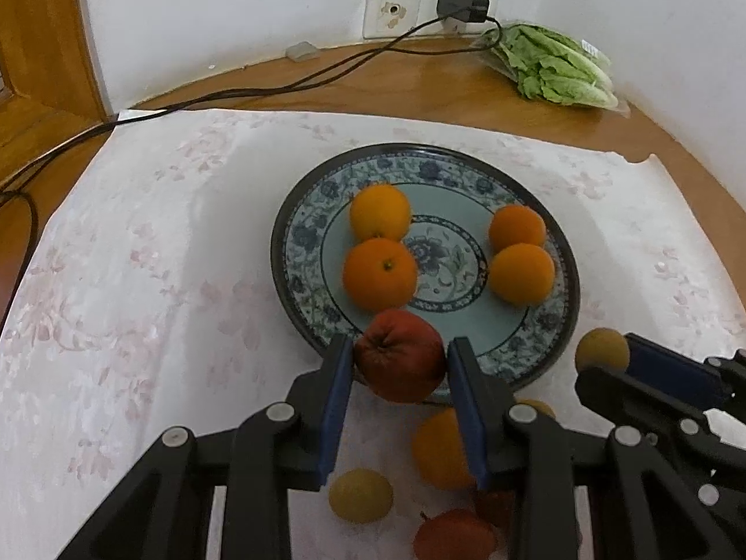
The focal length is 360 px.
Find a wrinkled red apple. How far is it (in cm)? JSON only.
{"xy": [400, 361], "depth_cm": 10.8}
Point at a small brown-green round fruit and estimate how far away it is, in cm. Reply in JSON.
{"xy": [361, 495], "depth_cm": 11.1}
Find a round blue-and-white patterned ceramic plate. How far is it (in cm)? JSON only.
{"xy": [455, 194], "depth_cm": 23.8}
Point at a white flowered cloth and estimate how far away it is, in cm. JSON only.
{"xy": [146, 319], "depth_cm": 15.1}
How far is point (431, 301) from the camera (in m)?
0.185
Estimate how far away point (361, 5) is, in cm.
37.4
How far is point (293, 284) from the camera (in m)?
0.167
